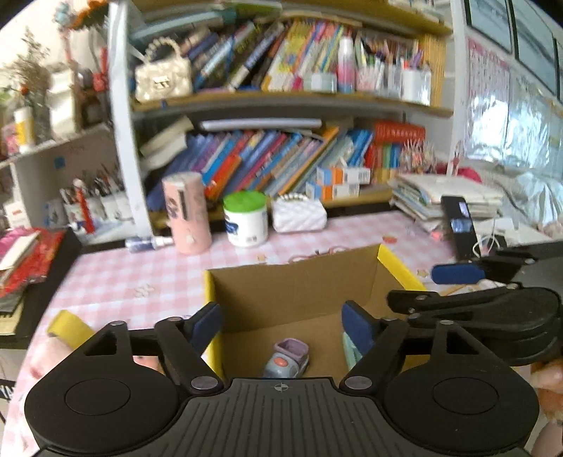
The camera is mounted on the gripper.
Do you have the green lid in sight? Yes
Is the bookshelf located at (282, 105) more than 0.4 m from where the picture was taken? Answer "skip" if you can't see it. Yes
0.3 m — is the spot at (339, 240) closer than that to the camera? No
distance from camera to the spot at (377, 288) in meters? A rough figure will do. 0.37 m
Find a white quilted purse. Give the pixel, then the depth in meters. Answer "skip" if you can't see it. (299, 213), 0.60 m
